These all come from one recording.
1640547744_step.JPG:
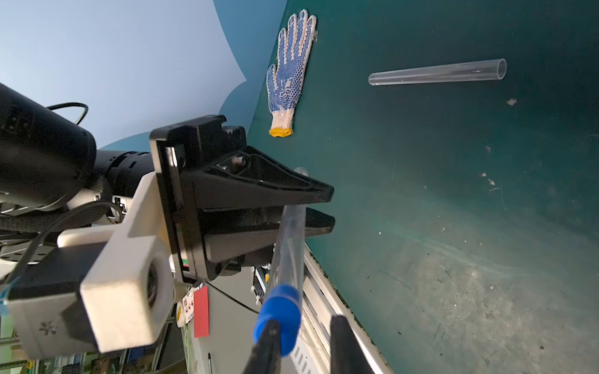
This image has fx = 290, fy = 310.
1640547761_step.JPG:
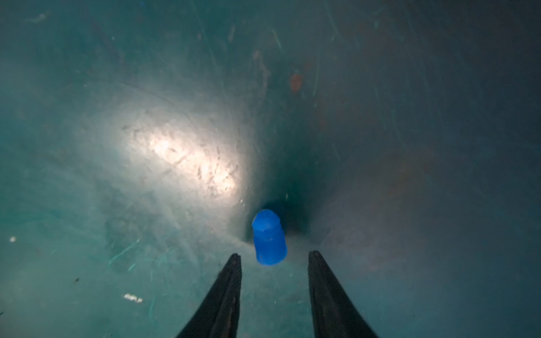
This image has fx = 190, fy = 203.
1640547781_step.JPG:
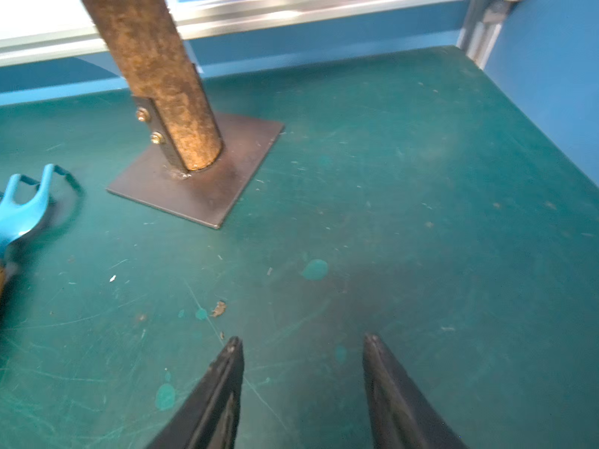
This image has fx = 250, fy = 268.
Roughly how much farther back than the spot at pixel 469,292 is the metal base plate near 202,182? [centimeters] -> 7.2
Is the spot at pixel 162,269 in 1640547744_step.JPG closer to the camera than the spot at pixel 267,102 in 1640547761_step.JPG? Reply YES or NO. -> NO.
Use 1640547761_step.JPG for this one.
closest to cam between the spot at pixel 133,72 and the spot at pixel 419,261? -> spot at pixel 133,72
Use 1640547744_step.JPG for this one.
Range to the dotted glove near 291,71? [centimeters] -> 50.5
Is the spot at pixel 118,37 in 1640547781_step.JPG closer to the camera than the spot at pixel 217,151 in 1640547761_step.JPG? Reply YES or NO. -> NO.
